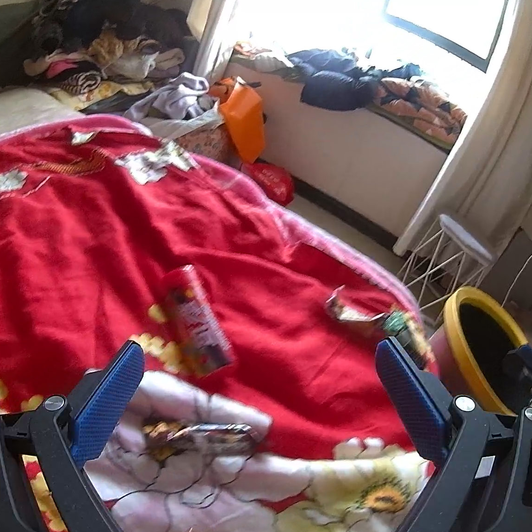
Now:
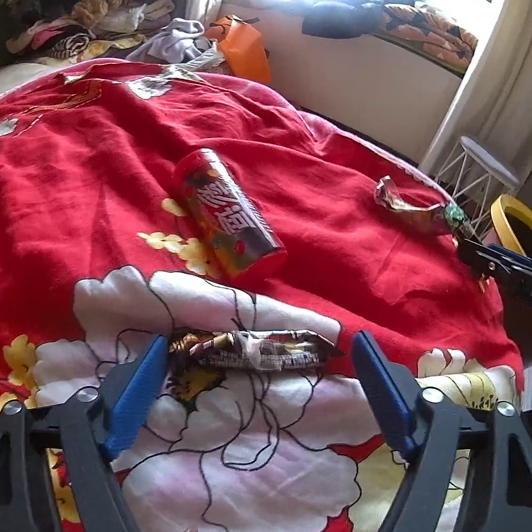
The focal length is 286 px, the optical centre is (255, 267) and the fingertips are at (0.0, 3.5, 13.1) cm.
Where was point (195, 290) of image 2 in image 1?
[169, 389]
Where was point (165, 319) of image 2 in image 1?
[146, 407]
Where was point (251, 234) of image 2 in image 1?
[212, 349]
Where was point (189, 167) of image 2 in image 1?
[172, 284]
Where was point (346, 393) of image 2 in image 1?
[269, 467]
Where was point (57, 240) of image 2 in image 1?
[67, 330]
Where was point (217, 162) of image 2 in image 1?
[194, 280]
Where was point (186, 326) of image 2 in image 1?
[160, 414]
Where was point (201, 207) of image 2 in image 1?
[178, 321]
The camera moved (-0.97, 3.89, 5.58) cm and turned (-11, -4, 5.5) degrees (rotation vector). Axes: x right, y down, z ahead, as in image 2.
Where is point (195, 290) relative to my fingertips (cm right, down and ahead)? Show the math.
In image 1: (169, 389)
Lens distortion: too large to triangulate
Depth: about 12.4 cm
Right of the camera = (x - centre x) * depth / focal length = (195 - 255) * 12.4 / 286 = -2.6 cm
Down from the camera = (y - centre y) * depth / focal length = (290 - 267) * 12.4 / 286 = 1.0 cm
Offset = (right, down, depth) - fingertips = (-2.6, 1.0, 12.4) - (0.0, 3.5, 13.1) = (-2.6, -2.5, -0.7) cm
If I closed now, would that point be between the fingertips? no
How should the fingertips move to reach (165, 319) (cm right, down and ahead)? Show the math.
In image 1: (146, 407)
Lens distortion: too large to triangulate
Depth: about 11.9 cm
Right of the camera: about -3.9 cm
Down from the camera: about 2.3 cm
Offset = (right, down, depth) - fingertips = (-3.9, 2.3, 11.9) - (0.0, 3.5, 13.1) = (-3.9, -1.2, -1.2) cm
If I closed now, would that point be between the fingertips? maybe
